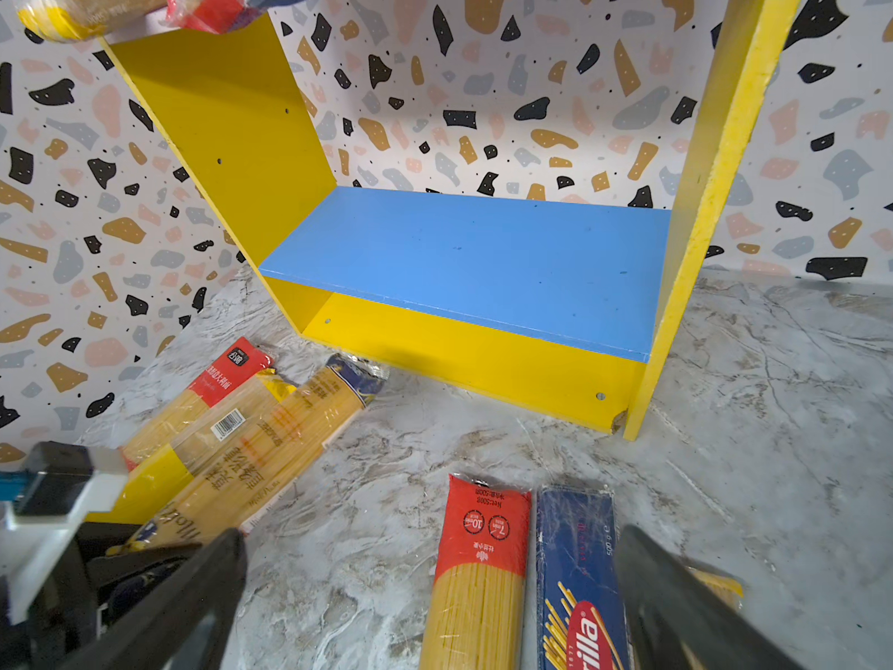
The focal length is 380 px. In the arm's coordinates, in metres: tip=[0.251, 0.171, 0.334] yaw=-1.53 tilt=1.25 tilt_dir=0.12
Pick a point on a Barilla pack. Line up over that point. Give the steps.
Barilla pack: pixel (582, 638)
Spot straight below the gripper: (510, 667)
Gap right in the picture ≈ 0.060 m
Gap up in the picture ≈ 0.012 m
Picture right, in the arm's axes = (cos(yaw), sin(yaw)) = (cos(-1.53), sin(-1.53)) = (0.041, -0.999)
Picture up, in the arm's axes = (-sin(yaw), cos(yaw)) = (0.999, 0.041)
Move = gap right × picture right + gap up × picture up = 0.060 × (0.041, -0.999) + 0.012 × (0.999, 0.041) = (0.014, -0.059) m
New position = tip + move = (0.251, 0.171) + (0.014, -0.059) = (0.265, 0.112) m
Distance to move = √(0.014² + (-0.059)²) = 0.061 m
Lined up before the move (within 0.02 m)? 0.061 ≥ 0.02, so no
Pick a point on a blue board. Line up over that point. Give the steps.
Blue board: pixel (546, 271)
Spot straight below the gripper: (510, 667)
Gap right in the picture ≈ 0.092 m
Gap up in the picture ≈ 0.293 m
Picture right, in the arm's axes = (cos(yaw), sin(yaw)) = (cos(-1.53), sin(-1.53)) = (0.041, -0.999)
Picture up, in the arm's axes = (-sin(yaw), cos(yaw)) = (0.999, 0.041)
Move = gap right × picture right + gap up × picture up = 0.092 × (0.041, -0.999) + 0.293 × (0.999, 0.041) = (0.296, -0.080) m
New position = tip + move = (0.251, 0.171) + (0.296, -0.080) = (0.547, 0.091) m
Distance to move = √(0.296² + (-0.080)²) = 0.307 m
Lined up before the move (within 0.02 m)? 0.307 ≥ 0.02, so no
